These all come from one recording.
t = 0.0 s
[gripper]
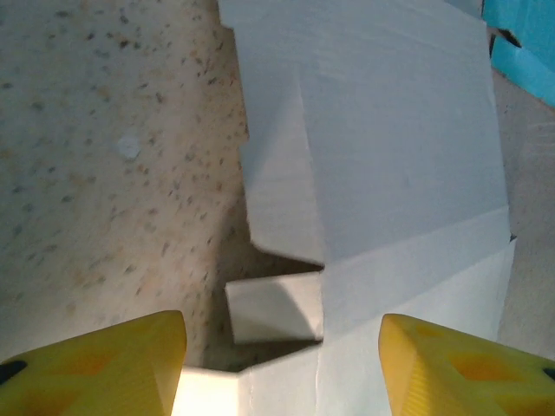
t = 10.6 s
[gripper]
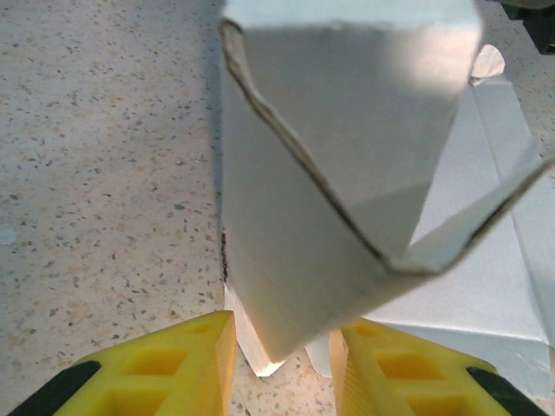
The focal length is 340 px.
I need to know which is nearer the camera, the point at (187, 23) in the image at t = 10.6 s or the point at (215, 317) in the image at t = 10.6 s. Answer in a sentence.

Of the point at (187, 23) in the image at t = 10.6 s and the point at (215, 317) in the image at t = 10.6 s, the one in front from the camera's view is the point at (215, 317) in the image at t = 10.6 s.

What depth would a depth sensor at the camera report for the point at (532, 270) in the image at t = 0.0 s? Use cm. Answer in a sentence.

The scene depth at the point at (532, 270) in the image at t = 0.0 s is 40.8 cm.

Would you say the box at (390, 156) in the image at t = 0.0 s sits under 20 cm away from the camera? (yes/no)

Yes

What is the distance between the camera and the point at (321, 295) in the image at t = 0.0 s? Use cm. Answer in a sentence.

Measured from the camera, the point at (321, 295) in the image at t = 0.0 s is 12.0 cm away.

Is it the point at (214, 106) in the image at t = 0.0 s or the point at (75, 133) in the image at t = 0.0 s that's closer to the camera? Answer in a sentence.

In the comparison between the point at (214, 106) in the image at t = 0.0 s and the point at (75, 133) in the image at t = 0.0 s, the closer to the camera is the point at (75, 133) in the image at t = 0.0 s.

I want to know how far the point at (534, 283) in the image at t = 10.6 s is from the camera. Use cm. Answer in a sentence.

The z-distance from the camera to the point at (534, 283) in the image at t = 10.6 s is 18.6 cm.

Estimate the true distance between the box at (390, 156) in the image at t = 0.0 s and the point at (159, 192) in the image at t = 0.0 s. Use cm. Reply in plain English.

Straight-line distance, the box at (390, 156) in the image at t = 0.0 s to the point at (159, 192) in the image at t = 0.0 s: 10.0 cm.

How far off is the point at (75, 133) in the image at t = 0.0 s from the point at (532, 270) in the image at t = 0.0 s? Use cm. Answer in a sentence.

From the point at (532, 270) in the image at t = 0.0 s to the point at (75, 133) in the image at t = 0.0 s it is 49.2 cm.

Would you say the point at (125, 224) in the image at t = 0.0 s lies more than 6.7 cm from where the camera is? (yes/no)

Yes

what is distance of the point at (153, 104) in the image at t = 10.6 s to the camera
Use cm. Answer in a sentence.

The z-distance from the camera to the point at (153, 104) in the image at t = 10.6 s is 19.4 cm.

